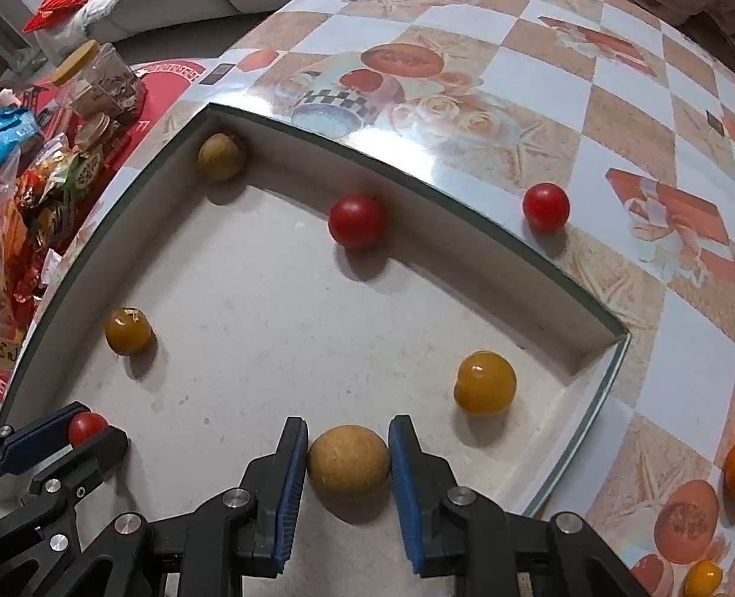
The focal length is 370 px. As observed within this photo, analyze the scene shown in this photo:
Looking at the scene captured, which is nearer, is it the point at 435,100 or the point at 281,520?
the point at 281,520

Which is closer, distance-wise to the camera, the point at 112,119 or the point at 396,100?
the point at 396,100

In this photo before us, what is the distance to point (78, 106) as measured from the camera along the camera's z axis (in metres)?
0.426

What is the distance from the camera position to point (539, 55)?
0.187m

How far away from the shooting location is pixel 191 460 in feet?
0.417

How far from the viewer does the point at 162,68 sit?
1.891ft

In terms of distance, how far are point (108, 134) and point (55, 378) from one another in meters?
0.519

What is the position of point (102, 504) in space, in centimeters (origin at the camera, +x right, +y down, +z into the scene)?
(-13.1, 9.8, 12.2)

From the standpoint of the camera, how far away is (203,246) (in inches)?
6.39

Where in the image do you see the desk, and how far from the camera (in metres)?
[622, 129], 0.161 metres

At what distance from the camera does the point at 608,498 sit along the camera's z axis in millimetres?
107

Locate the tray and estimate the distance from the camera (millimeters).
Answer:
(601, 351), 108 millimeters

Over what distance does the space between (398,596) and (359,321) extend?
0.360 feet

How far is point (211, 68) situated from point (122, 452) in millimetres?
267

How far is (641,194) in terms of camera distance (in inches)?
5.78

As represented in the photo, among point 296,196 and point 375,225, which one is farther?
point 296,196

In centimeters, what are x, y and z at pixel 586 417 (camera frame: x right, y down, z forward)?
(6.7, 3.4, 9.1)

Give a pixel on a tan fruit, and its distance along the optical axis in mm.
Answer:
(349, 462), 98 mm

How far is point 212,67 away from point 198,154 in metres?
0.131

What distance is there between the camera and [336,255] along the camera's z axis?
151mm
